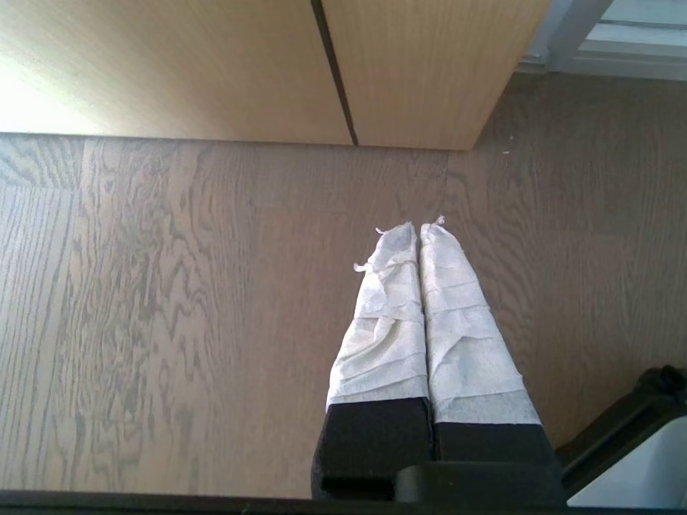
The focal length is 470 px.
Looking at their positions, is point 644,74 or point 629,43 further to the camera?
point 644,74

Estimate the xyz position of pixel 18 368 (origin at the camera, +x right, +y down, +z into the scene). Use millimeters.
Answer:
(-451, 155, 667)

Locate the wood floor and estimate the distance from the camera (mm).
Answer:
[125,286], 656 mm

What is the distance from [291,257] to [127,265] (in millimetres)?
228

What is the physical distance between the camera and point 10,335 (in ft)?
2.200

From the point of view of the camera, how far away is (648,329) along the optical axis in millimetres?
582

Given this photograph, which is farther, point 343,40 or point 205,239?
point 205,239

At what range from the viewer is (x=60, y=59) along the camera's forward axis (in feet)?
1.449

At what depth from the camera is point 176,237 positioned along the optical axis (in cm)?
65.4

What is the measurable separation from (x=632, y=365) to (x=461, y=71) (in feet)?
1.462

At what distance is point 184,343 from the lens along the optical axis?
64.3 centimetres

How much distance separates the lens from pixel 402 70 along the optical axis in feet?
1.360

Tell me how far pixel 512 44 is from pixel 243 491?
61.2 cm

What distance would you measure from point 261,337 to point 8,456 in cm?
39.3

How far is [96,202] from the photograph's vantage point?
0.667 m

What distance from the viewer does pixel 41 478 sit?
2.146 feet

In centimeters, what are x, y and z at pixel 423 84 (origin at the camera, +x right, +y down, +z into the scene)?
(7.6, -16.3, 43.5)
